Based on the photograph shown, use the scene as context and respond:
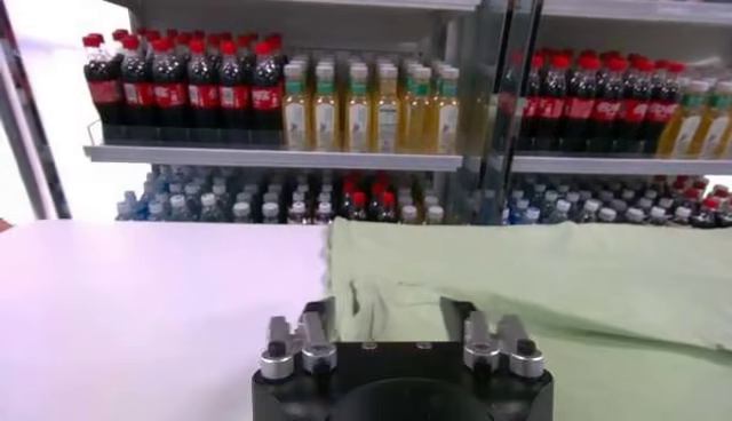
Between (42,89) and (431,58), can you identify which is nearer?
(431,58)

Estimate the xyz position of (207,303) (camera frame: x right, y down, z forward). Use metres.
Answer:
(-0.126, 0.070, 0.291)

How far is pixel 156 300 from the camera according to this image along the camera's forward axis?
291mm

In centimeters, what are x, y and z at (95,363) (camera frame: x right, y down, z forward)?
(-17.4, 9.5, 23.6)

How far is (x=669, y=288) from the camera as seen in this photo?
339 mm

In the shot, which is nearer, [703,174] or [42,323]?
[42,323]

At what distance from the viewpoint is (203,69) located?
0.829m

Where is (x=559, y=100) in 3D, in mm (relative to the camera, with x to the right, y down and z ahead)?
(466, -279, 913)

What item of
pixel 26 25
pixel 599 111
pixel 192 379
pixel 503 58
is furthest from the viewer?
pixel 26 25

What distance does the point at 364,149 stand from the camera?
924 millimetres

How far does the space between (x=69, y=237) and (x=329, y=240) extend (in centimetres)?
25.3

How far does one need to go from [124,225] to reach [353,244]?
241 mm

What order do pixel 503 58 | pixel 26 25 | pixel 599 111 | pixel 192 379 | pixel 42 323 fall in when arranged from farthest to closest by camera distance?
pixel 26 25 → pixel 599 111 → pixel 503 58 → pixel 42 323 → pixel 192 379

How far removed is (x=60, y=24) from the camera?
1.275m

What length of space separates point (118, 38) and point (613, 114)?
48.15 inches

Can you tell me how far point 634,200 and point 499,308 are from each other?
42.57 inches

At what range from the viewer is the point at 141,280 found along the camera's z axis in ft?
1.019

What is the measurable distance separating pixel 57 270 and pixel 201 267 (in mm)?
118

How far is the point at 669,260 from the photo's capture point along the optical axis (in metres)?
0.381

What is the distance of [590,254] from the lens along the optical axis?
1.267ft

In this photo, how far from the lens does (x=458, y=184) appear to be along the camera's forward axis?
0.995m

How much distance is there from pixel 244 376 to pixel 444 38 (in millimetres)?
1157

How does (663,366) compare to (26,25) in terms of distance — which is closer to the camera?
(663,366)
